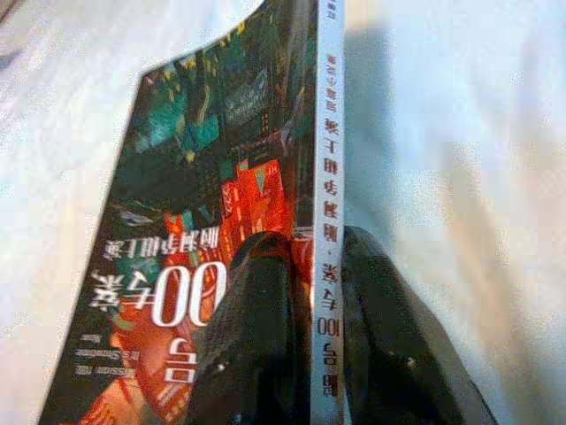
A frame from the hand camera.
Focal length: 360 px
* **the spot at pixel [340, 35] observed depth:** 0.112 m.
* **excess range of the spot at pixel [521, 112] relative to the spot at pixel [523, 367]:** 0.031 m.
* **the spot at pixel [77, 100] or the spot at pixel [506, 38] farther away:** The spot at pixel [77, 100].
* **depth at the spot at pixel [130, 315]:** 0.145 m.
* **measured depth of the spot at pixel [198, 227]:** 0.148 m.
